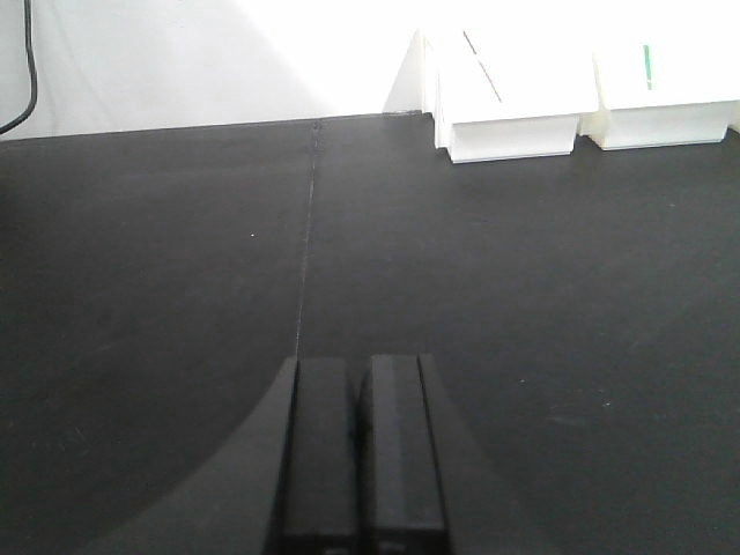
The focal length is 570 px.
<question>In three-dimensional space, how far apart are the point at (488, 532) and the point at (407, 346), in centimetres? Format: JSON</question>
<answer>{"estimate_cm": 30.2}</answer>
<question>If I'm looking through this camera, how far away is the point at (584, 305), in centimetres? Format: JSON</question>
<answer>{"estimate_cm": 39.2}</answer>
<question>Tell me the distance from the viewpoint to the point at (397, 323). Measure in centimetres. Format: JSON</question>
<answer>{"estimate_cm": 38.9}</answer>
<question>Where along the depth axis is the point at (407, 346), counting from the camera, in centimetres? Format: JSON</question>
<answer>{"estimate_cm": 36.8}</answer>
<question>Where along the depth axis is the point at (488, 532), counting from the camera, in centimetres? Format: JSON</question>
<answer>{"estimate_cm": 6.8}</answer>
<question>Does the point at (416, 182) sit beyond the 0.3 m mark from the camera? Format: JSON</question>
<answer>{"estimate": true}</answer>
